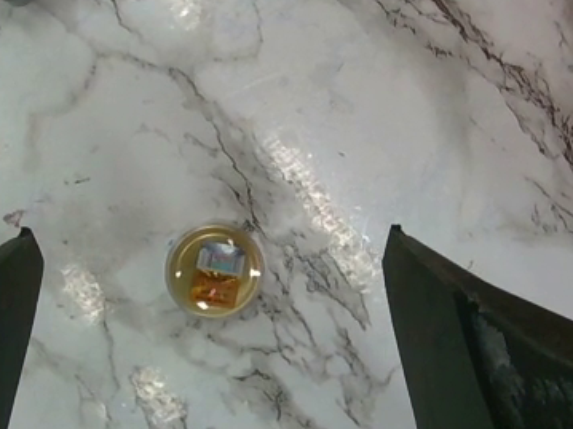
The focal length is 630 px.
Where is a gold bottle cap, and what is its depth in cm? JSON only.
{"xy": [216, 263], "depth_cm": 24.7}
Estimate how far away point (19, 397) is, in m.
0.259
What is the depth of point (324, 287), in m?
0.266
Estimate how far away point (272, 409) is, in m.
0.267
